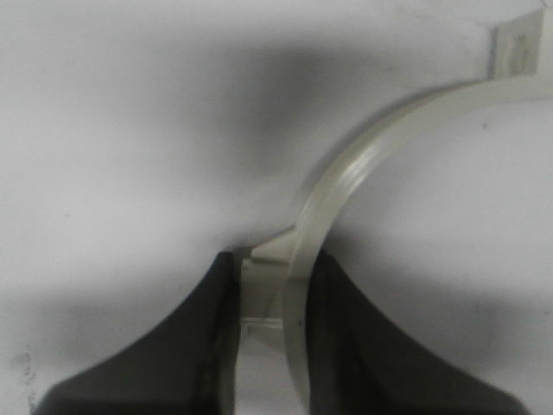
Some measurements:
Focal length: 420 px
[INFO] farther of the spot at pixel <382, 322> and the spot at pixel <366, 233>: spot at pixel <366, 233>
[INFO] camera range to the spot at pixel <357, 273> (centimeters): 12.8
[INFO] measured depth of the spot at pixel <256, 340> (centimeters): 12.8
